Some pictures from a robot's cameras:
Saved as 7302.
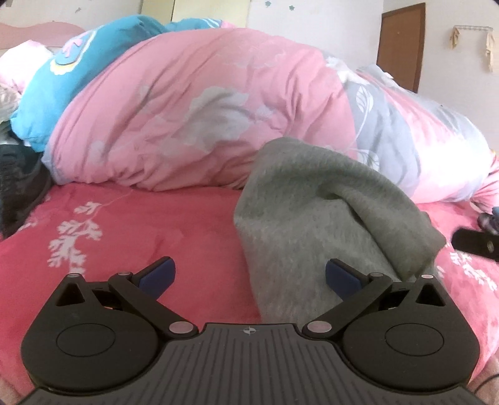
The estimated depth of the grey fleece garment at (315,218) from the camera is 19.3 cm.
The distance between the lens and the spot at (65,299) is 6.7 cm.
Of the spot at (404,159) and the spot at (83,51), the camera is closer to the spot at (83,51).
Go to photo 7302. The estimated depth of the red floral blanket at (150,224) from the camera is 28.1 cm.
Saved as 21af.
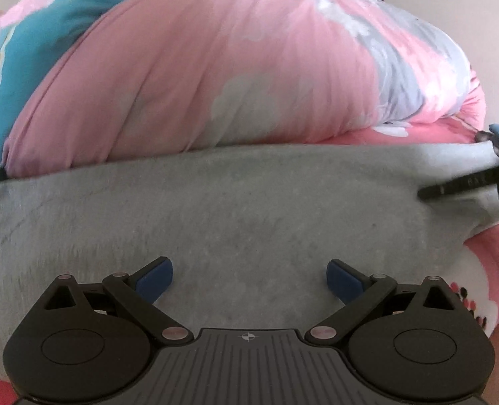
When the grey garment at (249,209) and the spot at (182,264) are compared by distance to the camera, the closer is the spot at (182,264).
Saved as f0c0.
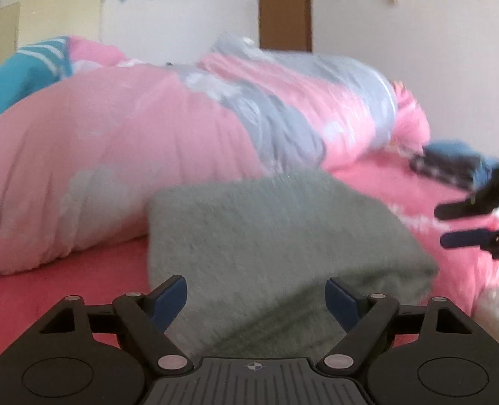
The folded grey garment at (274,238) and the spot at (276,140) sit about 26.8 cm from each other.
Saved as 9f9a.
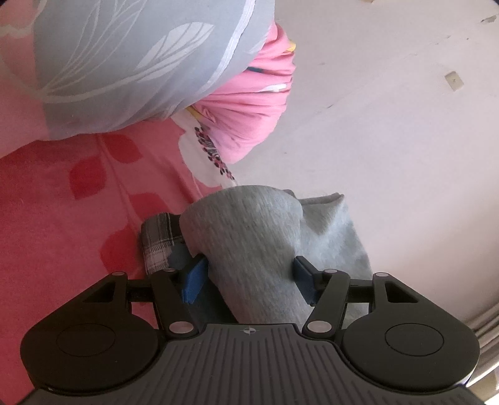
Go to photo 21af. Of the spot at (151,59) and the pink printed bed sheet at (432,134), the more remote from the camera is the pink printed bed sheet at (432,134).
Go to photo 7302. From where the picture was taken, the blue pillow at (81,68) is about 24.1 cm away.
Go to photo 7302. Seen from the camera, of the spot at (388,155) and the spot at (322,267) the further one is the spot at (388,155).
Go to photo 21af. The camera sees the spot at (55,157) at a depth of 20.2 cm.
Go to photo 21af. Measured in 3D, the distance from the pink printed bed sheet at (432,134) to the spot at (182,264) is 58.9 cm.
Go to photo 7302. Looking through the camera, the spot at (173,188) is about 37.5 cm away.
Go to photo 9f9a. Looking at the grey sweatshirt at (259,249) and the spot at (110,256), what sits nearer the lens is the grey sweatshirt at (259,249).
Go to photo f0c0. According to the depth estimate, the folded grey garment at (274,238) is 23.0 cm from the camera.
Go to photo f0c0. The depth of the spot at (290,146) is 47.6 cm.
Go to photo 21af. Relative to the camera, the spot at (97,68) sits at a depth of 16.3 cm.
